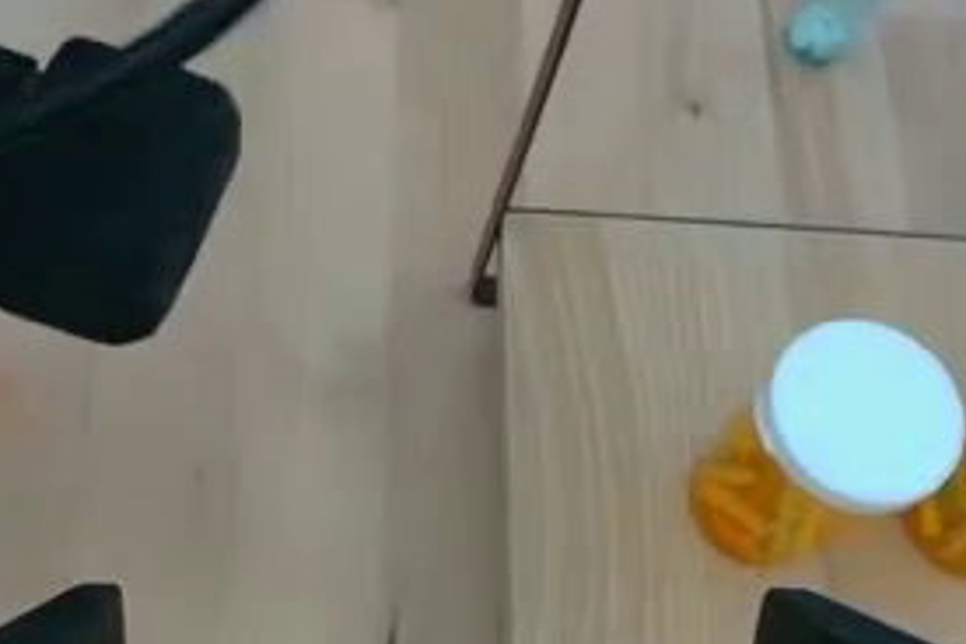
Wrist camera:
The width of the white bottle cap at (859, 407) is 4.5 cm.
The estimated depth of the white bottle cap at (859, 407) from the camera is 25.5 cm.
